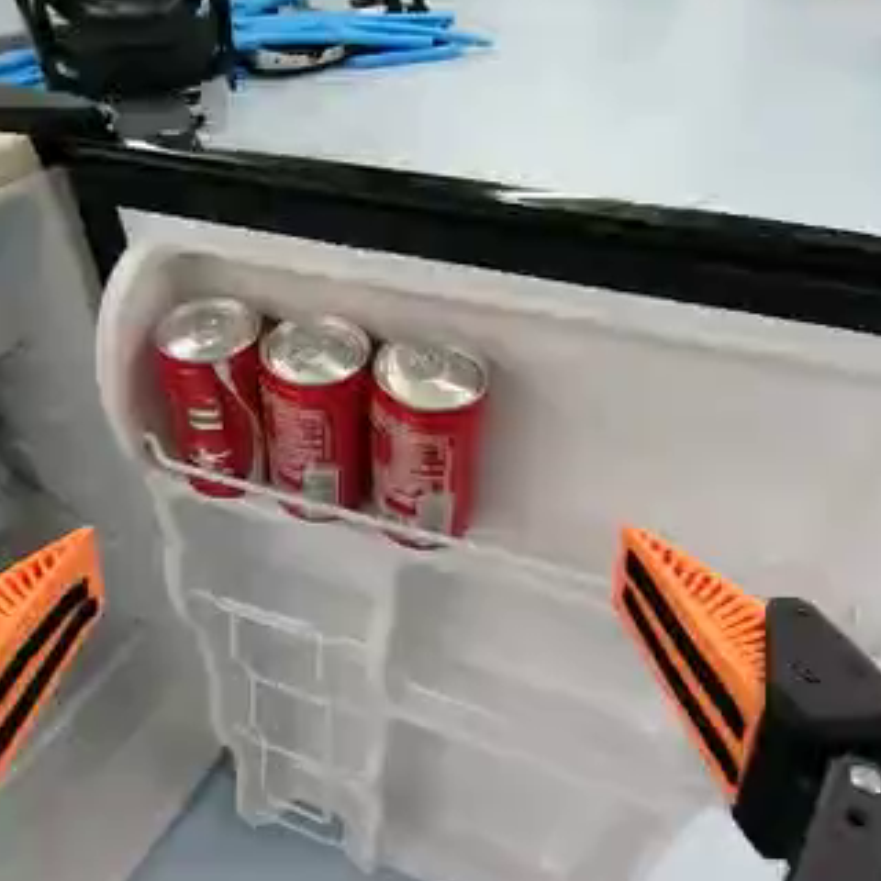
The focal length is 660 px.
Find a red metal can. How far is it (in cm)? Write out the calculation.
Location: (315, 359)
Opposite edges: (316, 317), (316, 502)
Apparent size = 502 − 317 = 185 px
Real size ≈ 9.5 cm
Depth = focal length × real size ÷ apparent size = 660 × 9.5 ÷ 185 = 33.9 cm
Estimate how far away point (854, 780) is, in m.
0.10
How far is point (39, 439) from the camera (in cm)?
57.6
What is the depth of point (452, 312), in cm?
31.2
